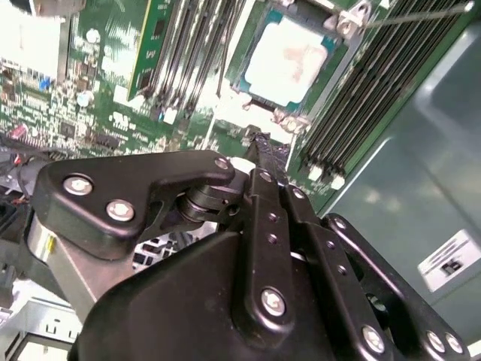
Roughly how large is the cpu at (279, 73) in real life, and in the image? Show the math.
Real span ≈ 4.8 cm
Endpoints: (266, 98), (303, 28)
Apparent span = √((303 - 266)² + (98 - 28)²) = 79 px
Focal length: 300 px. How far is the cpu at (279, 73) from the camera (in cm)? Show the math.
Distance = focal length · real span / apparent span = 300 · 4.8 / 79 = 18.2 cm
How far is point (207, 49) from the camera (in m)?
0.192
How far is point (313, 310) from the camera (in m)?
0.076
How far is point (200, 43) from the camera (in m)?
0.189
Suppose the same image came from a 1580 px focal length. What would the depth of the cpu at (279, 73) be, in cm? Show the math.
Distance = focal length · real span / apparent span = 1580 · 4.8 / 79 = 96.0 cm
